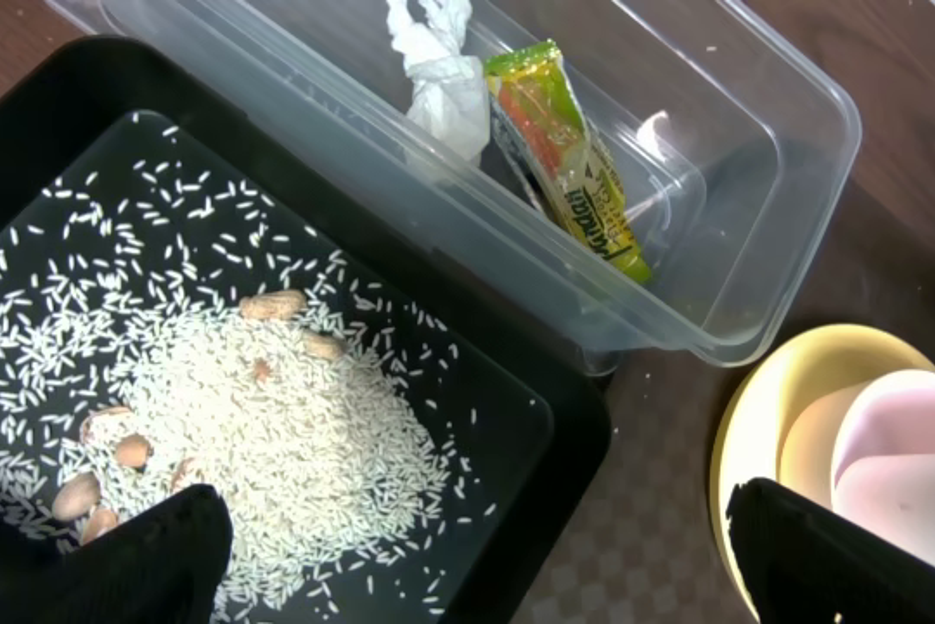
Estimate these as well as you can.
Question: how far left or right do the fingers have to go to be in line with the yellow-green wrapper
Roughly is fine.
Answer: Roughly 0.05 m to the right for the yellow-green wrapper.

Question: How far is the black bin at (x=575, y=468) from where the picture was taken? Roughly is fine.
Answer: About 0.26 m.

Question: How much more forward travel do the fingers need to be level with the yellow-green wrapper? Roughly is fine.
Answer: Around 0.21 m forward.

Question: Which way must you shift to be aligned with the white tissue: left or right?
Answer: The answer is left.

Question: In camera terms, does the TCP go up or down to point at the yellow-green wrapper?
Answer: Shift up, then it points at the yellow-green wrapper.

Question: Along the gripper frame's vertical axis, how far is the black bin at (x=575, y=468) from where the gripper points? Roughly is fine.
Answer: In the gripper's frame, the vertical correction needed to align with the black bin at (x=575, y=468) is 0.11 m down.

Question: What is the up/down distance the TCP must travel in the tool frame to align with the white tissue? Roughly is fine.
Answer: Should be 0.06 m up.

